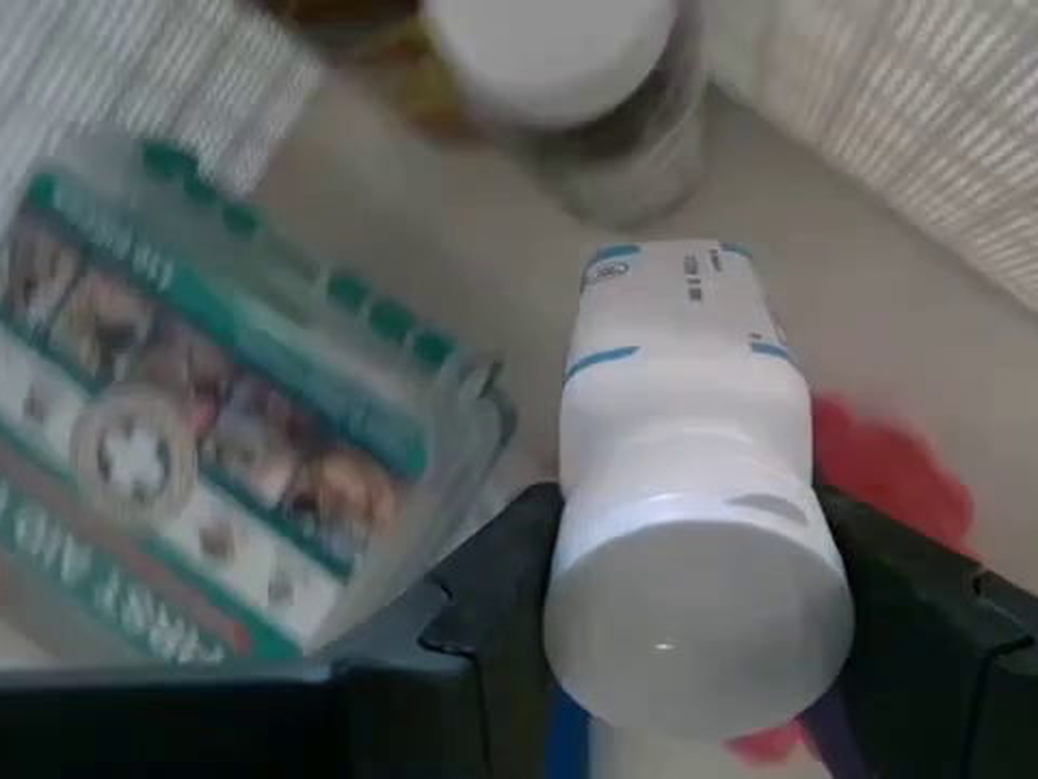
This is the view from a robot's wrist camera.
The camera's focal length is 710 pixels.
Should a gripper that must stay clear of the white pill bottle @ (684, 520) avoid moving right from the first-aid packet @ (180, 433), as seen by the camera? yes
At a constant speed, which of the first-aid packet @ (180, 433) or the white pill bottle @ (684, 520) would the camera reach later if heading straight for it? the first-aid packet
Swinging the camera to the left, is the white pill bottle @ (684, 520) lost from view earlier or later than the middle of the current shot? earlier
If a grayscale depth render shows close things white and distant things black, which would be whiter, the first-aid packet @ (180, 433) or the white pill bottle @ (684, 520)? the white pill bottle
